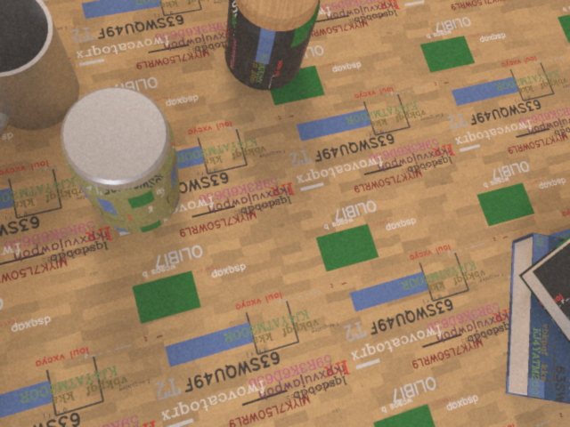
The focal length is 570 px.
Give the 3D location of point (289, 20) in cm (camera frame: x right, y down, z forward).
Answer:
(0.3, -13.9, 41.1)

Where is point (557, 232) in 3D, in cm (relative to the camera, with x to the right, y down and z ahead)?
(24.9, 1.7, 51.9)

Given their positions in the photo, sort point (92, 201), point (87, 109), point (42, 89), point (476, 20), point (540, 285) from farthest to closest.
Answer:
1. point (476, 20)
2. point (540, 285)
3. point (42, 89)
4. point (92, 201)
5. point (87, 109)

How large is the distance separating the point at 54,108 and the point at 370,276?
29.3cm

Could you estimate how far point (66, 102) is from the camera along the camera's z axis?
1.524 ft

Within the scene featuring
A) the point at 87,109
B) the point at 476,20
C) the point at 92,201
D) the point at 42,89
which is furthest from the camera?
the point at 476,20

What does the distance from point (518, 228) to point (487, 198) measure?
0.125 ft

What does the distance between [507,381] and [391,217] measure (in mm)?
167

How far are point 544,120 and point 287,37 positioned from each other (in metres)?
0.278

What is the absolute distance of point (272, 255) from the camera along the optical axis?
0.476 m

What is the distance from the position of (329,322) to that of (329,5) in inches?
11.77

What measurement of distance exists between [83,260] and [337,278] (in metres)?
0.207

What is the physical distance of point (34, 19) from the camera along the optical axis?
1.434 feet

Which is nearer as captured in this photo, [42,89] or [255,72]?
[42,89]

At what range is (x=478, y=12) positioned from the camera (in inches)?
22.38

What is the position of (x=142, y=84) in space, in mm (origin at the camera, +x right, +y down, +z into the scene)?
(-125, -112, 498)

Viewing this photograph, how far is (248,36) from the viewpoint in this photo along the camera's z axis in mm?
434

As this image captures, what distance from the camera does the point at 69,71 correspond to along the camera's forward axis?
45.2 centimetres

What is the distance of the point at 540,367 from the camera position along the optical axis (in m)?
0.450

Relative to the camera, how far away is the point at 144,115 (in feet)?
1.164

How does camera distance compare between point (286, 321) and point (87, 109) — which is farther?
point (286, 321)

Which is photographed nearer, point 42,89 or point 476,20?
point 42,89

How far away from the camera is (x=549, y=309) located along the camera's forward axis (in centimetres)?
45.8
